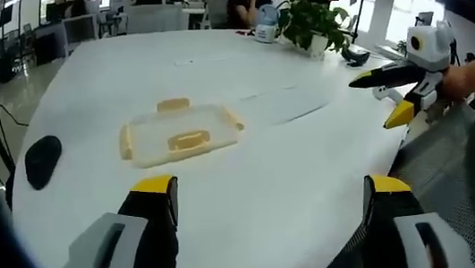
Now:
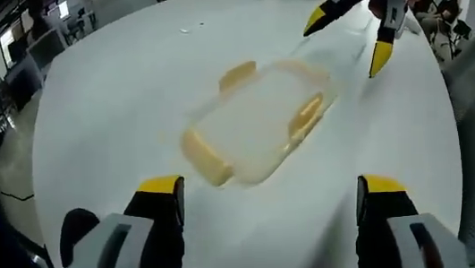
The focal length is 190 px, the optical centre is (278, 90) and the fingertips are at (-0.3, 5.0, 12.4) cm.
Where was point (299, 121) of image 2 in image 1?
[177, 142]
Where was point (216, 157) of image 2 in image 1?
[128, 142]
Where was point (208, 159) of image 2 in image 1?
[125, 142]
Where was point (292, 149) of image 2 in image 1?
[173, 160]
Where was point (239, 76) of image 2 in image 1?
[176, 106]
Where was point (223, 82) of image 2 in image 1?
[160, 105]
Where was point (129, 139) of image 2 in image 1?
[98, 119]
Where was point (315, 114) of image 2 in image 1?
[199, 145]
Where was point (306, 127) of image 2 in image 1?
[186, 151]
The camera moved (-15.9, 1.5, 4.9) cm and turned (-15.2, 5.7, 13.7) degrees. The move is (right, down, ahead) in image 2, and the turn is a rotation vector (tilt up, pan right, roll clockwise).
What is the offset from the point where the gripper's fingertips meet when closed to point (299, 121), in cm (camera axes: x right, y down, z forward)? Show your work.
Same point in image 1: (177, 142)
Lens distortion: too large to triangulate
Depth ≈ 16.8 cm
Right of the camera = (x - centre x) * depth / focal length = (299 - 278) * 16.8 / 190 = 1.9 cm
Down from the camera = (y - centre y) * depth / focal length = (121 - 90) * 16.8 / 190 = 2.7 cm
Offset = (right, down, depth) - fingertips = (1.9, 2.7, 16.8) - (-0.3, 5.0, 12.4) = (2.2, -2.3, 4.4) cm
Would closing now pinch that exact spot? no
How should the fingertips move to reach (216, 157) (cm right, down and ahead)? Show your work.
Same point in image 1: (128, 142)
Lens distortion: too large to triangulate
Depth ≈ 14.7 cm
Right of the camera ≈ -5.3 cm
Down from the camera ≈ 5.6 cm
Offset = (right, down, depth) - fingertips = (-5.3, 5.6, 14.7) - (-0.3, 5.0, 12.4) = (-5.0, 0.6, 2.3) cm
Would closing now pinch that exact spot? no
